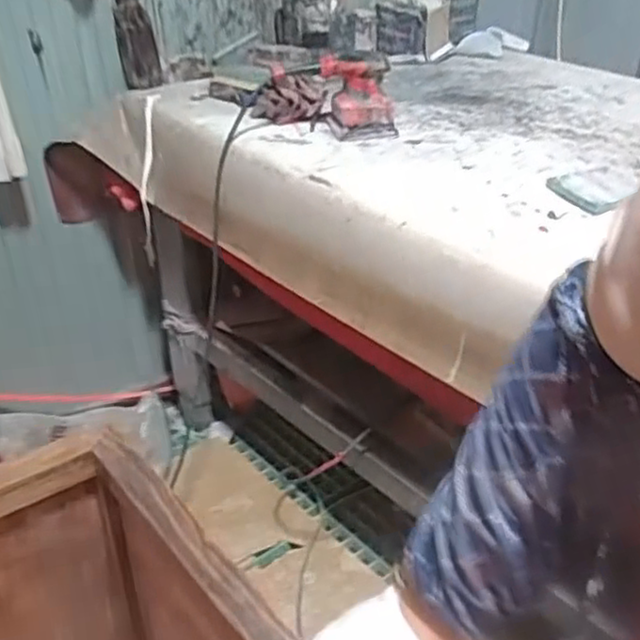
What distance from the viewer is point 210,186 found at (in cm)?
119.5

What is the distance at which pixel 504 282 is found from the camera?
2.764 ft

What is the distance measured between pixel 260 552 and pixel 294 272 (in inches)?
25.25

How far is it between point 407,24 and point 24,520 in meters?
1.379

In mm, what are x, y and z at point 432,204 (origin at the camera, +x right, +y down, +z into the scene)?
(155, -152, 947)

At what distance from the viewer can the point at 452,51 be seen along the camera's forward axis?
1719 mm

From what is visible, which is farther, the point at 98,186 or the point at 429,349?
the point at 98,186

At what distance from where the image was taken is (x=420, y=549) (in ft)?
1.515

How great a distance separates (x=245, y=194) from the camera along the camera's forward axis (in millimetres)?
1113

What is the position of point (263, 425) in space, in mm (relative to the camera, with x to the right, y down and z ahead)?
(-131, 258, 1663)

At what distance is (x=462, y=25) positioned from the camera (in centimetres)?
175.8

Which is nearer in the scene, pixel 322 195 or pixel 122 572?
pixel 122 572

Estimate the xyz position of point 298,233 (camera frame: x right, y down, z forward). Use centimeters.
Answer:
(-2.6, -11.9, 100.6)

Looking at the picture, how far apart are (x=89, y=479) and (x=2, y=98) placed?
0.829 meters

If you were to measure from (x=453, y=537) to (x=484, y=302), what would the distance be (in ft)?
1.472

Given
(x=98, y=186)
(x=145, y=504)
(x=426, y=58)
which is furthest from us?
(x=426, y=58)

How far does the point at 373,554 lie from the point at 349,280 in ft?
2.208

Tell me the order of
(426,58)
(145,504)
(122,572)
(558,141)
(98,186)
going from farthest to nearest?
(426,58), (98,186), (558,141), (122,572), (145,504)

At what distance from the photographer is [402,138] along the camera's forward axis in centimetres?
118.9

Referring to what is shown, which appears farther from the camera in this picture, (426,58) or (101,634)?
(426,58)

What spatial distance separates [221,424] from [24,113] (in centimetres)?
75.7

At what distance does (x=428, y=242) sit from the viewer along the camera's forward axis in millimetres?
904

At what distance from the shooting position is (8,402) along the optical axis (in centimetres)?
151.3
